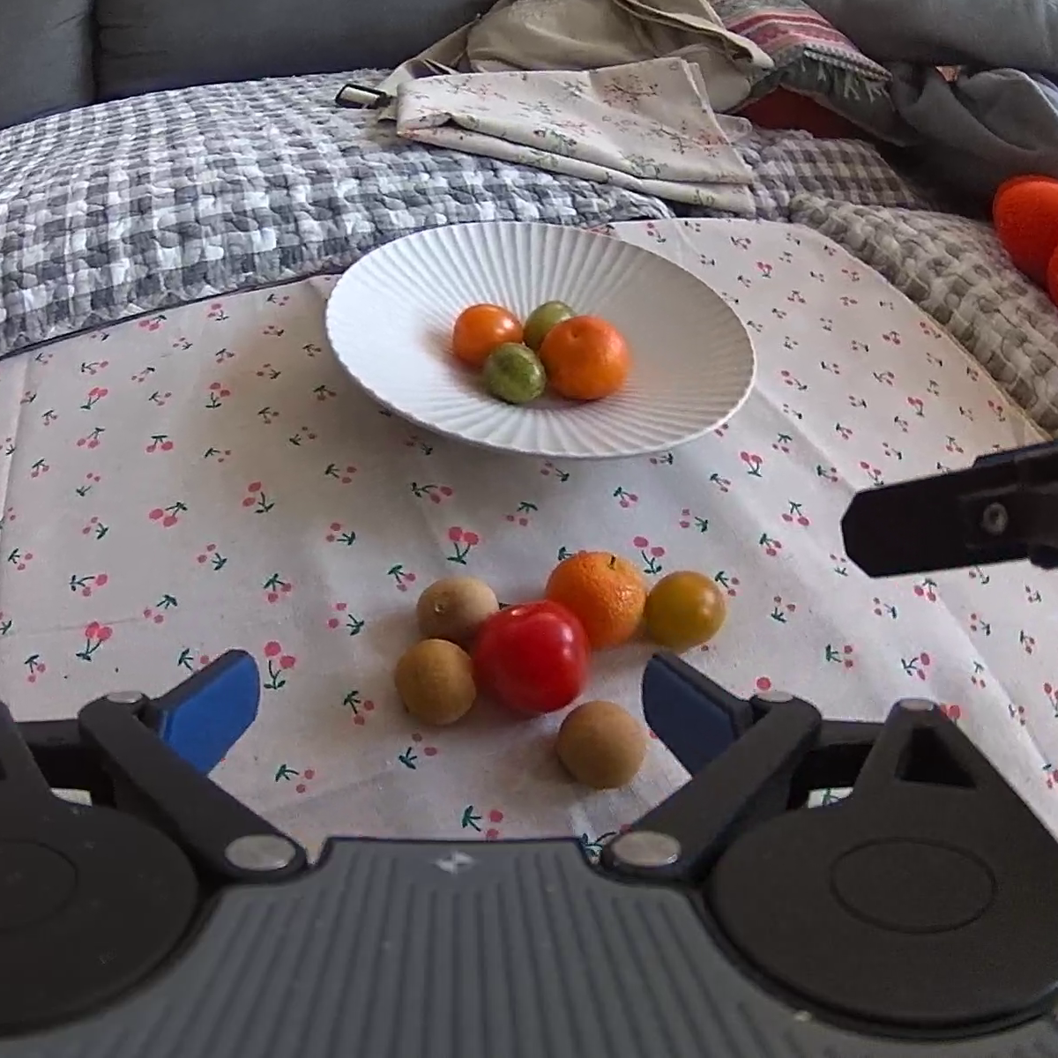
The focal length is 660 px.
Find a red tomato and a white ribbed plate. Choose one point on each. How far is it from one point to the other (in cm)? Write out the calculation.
Red tomato: at (533, 656), depth ≈ 20.2 cm
White ribbed plate: at (674, 406), depth ≈ 28.9 cm
Gap in the image plane ≈ 12.1 cm
Depth gap = 28.9 - 20.2 = 8.7 cm
Total distance = √(gap in the image plane² + depth gap²) = √(12.1² + 8.7²) = 14.9 cm
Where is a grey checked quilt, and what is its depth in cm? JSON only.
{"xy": [110, 204], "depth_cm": 37.2}
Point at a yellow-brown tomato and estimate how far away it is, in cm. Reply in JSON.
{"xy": [684, 608], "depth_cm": 22.4}
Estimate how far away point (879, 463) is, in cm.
31.1
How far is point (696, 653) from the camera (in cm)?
23.4
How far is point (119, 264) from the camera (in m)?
0.362
